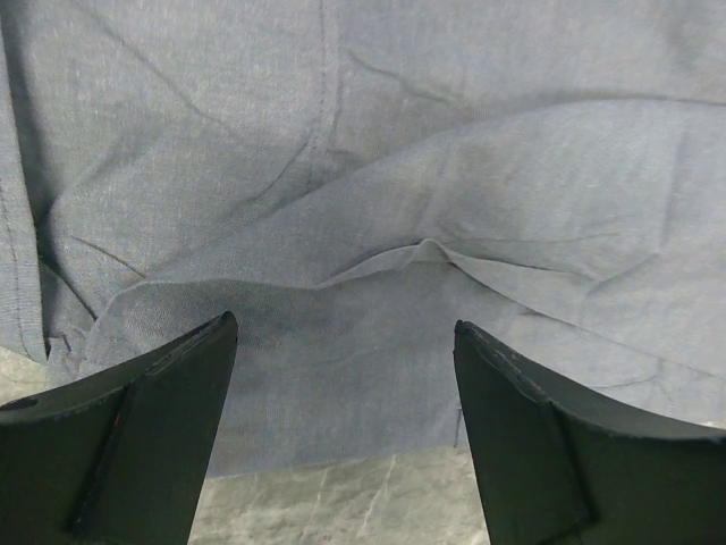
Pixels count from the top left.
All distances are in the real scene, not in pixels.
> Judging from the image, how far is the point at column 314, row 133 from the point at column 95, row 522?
Roughly 12.7 centimeters in a straight line.
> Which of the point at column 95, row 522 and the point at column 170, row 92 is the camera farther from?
I think the point at column 170, row 92.
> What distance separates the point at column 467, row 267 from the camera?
19.1 centimeters.
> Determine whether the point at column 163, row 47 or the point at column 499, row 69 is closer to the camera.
The point at column 163, row 47 is closer to the camera.
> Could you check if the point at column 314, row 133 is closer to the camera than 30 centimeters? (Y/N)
Y
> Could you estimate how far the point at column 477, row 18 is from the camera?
Its depth is about 17.7 centimeters.
